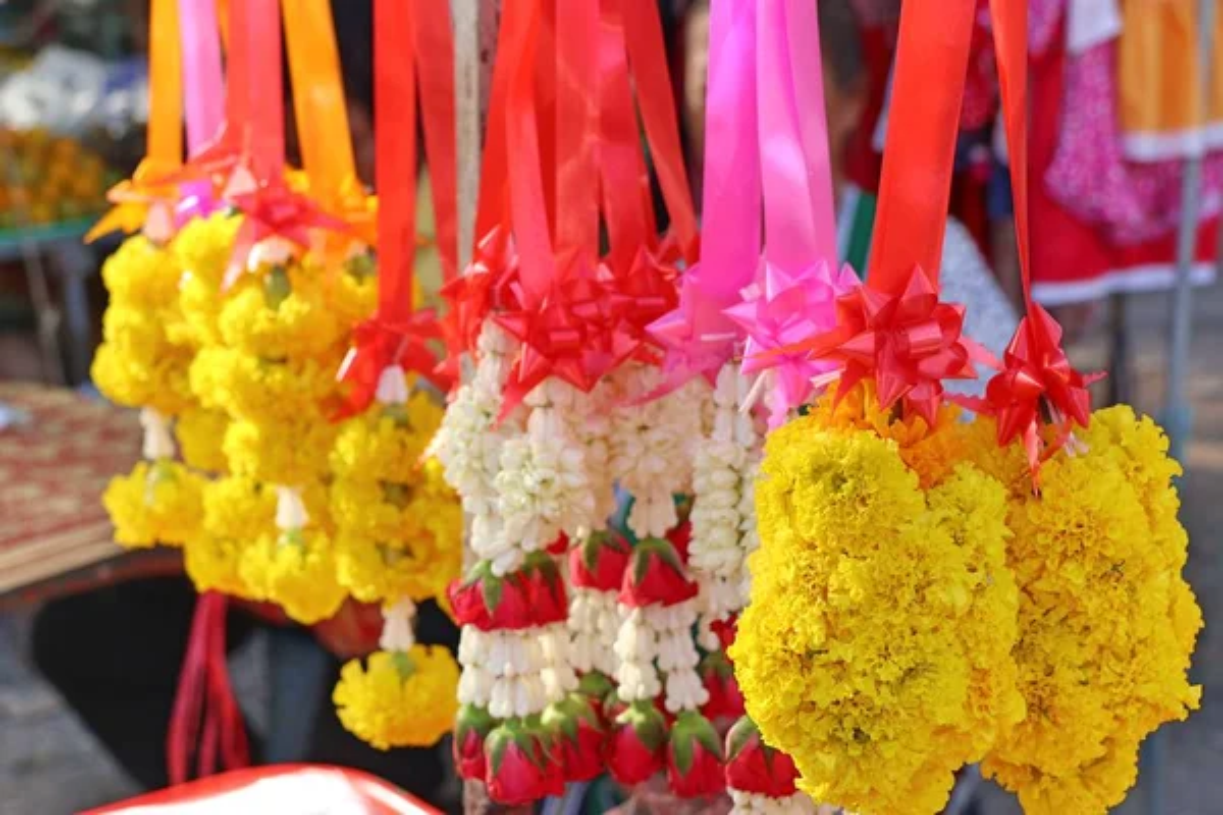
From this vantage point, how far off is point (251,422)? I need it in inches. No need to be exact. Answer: Around 52 inches
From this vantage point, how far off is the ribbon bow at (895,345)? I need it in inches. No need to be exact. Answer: Around 40 inches
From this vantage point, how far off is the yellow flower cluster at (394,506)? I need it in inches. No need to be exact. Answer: Around 51 inches
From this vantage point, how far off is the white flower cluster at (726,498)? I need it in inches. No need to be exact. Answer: Around 44 inches
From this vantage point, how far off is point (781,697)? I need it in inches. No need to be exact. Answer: Around 39 inches
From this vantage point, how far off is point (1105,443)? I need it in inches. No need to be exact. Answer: Around 40 inches
